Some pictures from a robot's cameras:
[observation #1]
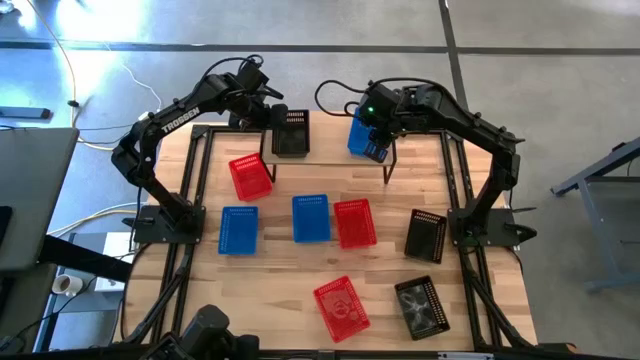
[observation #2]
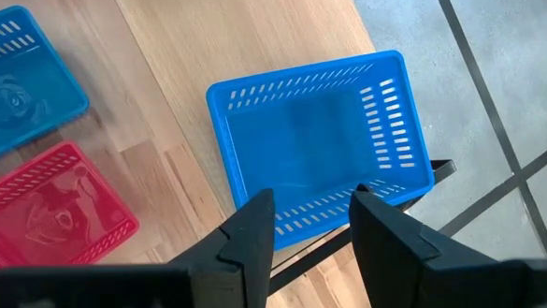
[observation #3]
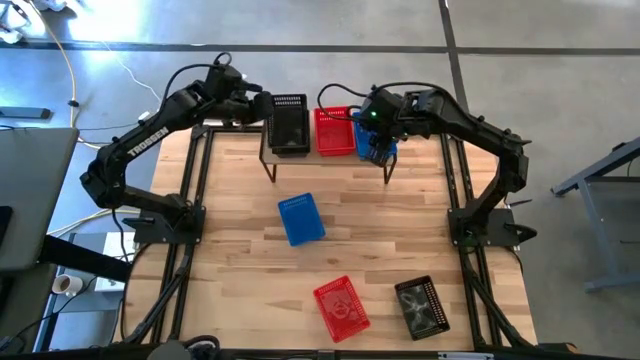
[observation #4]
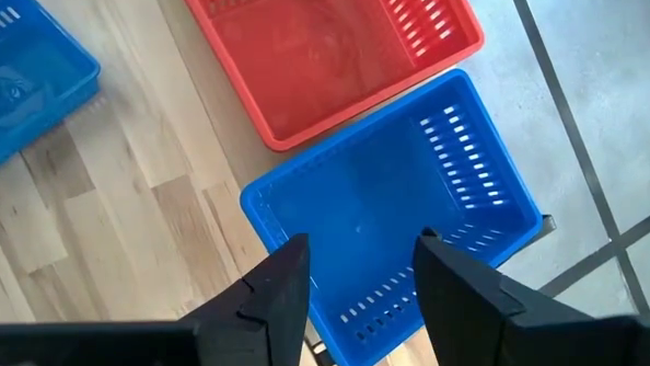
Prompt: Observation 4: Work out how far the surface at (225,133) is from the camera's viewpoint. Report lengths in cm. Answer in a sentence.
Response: That's 37.8 cm.

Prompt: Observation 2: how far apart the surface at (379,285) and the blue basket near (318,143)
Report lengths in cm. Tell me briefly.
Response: Just about 19.4 cm.

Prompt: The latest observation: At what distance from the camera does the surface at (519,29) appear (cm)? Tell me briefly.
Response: Estimated at 144.9 cm.

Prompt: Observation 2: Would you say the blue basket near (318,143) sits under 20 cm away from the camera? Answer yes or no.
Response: no

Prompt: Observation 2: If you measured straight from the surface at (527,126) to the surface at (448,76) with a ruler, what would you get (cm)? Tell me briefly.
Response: Straight line: 65.6 cm.

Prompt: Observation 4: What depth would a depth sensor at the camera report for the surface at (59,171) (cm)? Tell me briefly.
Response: Somewhere near 33.2 cm.

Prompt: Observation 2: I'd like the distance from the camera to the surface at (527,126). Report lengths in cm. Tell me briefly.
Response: Maybe 171.5 cm.

